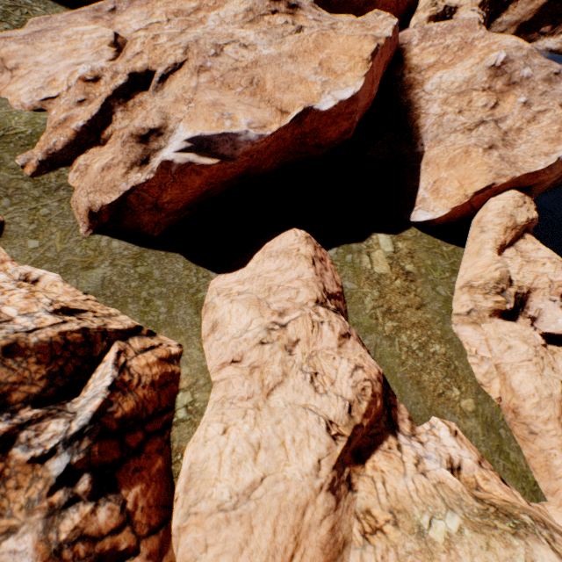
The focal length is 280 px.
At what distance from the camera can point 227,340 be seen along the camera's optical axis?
1563 cm

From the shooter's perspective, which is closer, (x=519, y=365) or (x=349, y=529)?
(x=349, y=529)

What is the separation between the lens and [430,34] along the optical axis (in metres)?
35.6

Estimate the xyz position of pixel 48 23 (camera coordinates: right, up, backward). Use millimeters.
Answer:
(-25675, 28490, -31062)

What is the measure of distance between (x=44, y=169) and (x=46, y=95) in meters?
8.55

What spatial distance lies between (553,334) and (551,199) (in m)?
17.7

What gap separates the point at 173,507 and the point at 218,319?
8903 millimetres

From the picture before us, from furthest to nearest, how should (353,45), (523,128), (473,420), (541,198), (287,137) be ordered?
(541,198)
(523,128)
(353,45)
(287,137)
(473,420)

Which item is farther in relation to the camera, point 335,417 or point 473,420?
point 473,420

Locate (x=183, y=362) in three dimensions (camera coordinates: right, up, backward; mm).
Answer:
(-5613, -4657, -16109)

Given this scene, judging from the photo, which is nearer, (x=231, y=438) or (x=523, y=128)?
(x=231, y=438)

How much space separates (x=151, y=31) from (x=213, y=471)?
43504 millimetres

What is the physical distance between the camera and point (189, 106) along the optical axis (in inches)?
777

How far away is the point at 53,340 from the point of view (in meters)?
11.8

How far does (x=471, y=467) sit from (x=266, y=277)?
15.4 meters

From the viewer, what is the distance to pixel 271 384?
14102 mm

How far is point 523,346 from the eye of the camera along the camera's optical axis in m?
18.7

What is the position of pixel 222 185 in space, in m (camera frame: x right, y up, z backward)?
(-4.71, 7.69, -22.69)

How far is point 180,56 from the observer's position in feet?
78.5

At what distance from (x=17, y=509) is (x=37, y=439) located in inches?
75.4

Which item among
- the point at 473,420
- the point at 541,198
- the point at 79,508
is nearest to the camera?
the point at 79,508

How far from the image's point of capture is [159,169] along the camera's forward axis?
1738cm

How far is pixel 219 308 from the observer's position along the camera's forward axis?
17.2m
